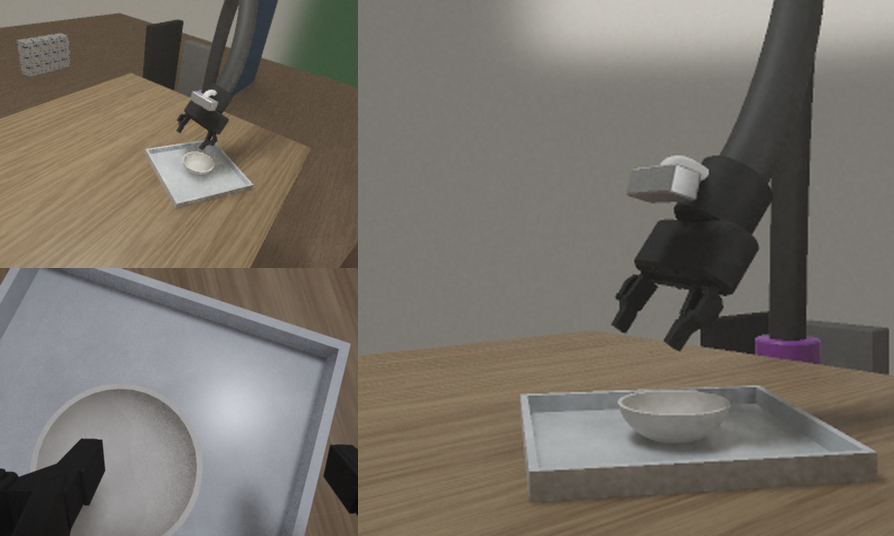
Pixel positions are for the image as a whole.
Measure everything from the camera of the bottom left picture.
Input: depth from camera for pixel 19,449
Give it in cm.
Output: Depth: 18.2 centimetres.
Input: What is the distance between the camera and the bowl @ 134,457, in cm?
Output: 17.8 centimetres, roughly.
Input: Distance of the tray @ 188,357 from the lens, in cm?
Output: Somewhere near 19.8 centimetres.
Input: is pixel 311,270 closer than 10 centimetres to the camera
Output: No
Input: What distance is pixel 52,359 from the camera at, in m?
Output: Its depth is about 0.196 metres.
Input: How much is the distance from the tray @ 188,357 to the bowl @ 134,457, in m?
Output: Just about 0.073 metres.
